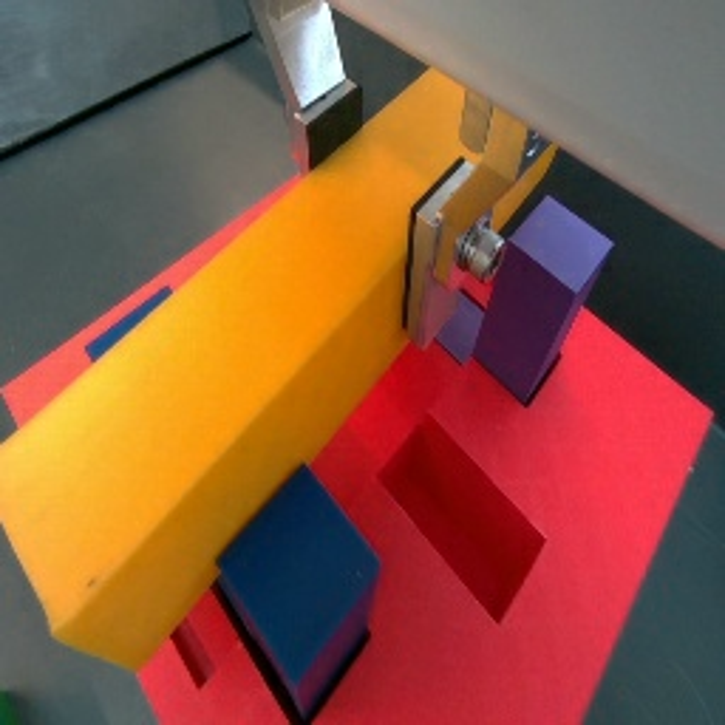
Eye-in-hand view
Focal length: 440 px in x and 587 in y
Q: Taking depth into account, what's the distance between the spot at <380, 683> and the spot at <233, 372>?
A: 10.0 centimetres
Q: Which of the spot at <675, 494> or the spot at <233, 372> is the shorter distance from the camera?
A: the spot at <233, 372>
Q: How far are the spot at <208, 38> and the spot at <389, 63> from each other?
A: 19.6 centimetres
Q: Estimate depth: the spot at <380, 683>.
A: 14.8 centimetres
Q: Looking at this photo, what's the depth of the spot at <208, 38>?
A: 42.6 centimetres
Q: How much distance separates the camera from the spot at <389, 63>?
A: 34.8 centimetres
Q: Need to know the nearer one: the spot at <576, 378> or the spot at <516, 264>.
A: the spot at <516, 264>
